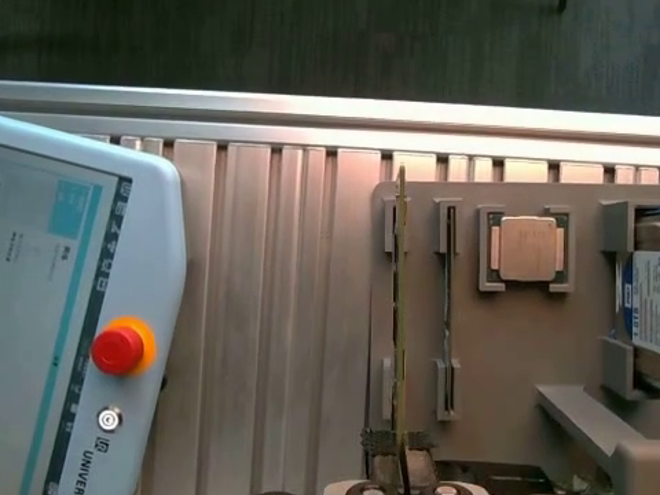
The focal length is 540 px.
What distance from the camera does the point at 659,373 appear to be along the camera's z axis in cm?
29.7

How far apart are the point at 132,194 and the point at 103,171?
2.5 cm

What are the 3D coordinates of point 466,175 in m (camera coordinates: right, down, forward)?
(0.098, -0.052, 0.382)

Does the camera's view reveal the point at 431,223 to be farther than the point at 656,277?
Yes

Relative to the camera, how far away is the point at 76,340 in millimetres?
374

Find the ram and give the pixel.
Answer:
(400, 312)

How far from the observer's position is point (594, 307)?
36.4cm

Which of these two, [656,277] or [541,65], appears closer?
[656,277]

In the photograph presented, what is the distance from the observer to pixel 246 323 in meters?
0.40

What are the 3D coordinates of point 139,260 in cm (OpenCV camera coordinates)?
(-12.3, 0.8, 36.2)

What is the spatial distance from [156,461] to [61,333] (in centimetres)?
11.5

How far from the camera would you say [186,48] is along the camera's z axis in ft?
4.15

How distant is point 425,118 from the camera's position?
38.5cm

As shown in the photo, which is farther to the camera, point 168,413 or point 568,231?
point 168,413

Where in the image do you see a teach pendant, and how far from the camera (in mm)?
(29, 341), 379 mm

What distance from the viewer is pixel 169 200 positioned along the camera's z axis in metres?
0.36

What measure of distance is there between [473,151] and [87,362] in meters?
0.30

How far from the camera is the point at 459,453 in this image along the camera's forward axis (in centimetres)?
37.0

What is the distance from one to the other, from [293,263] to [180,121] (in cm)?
13.2
